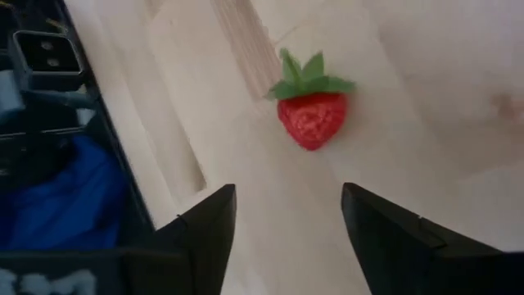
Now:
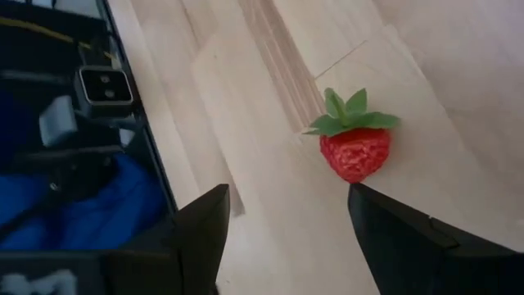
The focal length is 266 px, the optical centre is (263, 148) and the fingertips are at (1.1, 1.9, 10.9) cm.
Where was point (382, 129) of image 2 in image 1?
[338, 94]
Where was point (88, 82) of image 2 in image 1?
[26, 48]
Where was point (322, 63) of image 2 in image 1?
[281, 27]
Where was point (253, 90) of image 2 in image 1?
[211, 58]
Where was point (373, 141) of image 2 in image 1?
[329, 105]
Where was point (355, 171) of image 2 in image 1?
[312, 137]
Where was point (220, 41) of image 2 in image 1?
[176, 4]
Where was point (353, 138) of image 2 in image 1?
[309, 102]
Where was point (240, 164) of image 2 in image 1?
[201, 137]
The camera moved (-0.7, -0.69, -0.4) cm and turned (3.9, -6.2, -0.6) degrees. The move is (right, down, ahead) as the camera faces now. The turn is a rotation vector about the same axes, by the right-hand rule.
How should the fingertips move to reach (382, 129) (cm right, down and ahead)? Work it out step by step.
In image 1: (338, 94)
Lens distortion: small
With the camera's turn undone = (338, 94) rotated by (-3.9, 6.2, 0.6) degrees = (370, 112)
Parallax in y = 112 − 129 = -17 px
Pixels from centre = 112 − 148 = -36 px
Depth = (focal length × move down − pixels from centre × move ahead) ÷ parallax = (266 × (-0.69) − (-36) × (-0.4)) ÷ (-17) = (-183.54 − 14.4) ÷ (-17) = -197.94 ÷ (-17) = 11.6 cm
Right of the camera = (x − centre x) × depth ÷ focal length = (382 − 263) × 11.6 ÷ 266 = 5.2 cm
Down from the camera = (y − centre y) × depth ÷ focal length = (129 − 148) × 11.6 ÷ 266 = -0.8 cm
Offset = (right, down, depth) − fingertips = (5.2, -0.8, 11.6) − (1.1, 1.9, 10.9) = (4.1, -2.7, 0.7) cm
Between the fingers? no
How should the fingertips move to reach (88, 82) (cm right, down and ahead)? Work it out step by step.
In image 1: (26, 48)
Lens distortion: small
With the camera's turn undone = (26, 48) rotated by (-3.9, 6.2, 0.6) degrees = (78, 73)
Parallax in x = 78 − 88 = -10 px
Pixels from centre = 78 − 263 = -185 px
Depth = (focal length × move right − pixels from centre × move ahead) ÷ parallax = (266 × (-0.7) − (-185) × (-0.4)) ÷ (-10) = (-186.2 − 74) ÷ (-10) = -260.2 ÷ (-10) = 26.0 cm
Right of the camera ≈ -17.2 cm
Down from the camera ≈ -6.6 cm
Offset = (right, down, depth) − fingertips = (-17.2, -6.6, 26.0) − (1.1, 1.9, 10.9) = (-18.3, -8.5, 15.1) cm
Between the fingers? no
